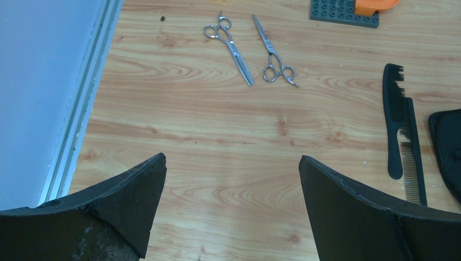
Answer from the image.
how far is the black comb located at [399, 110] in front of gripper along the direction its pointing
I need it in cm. roughly 19.6 cm
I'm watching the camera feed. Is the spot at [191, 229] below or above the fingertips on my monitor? below
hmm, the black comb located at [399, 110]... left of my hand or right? right
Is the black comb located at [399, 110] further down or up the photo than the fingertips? up
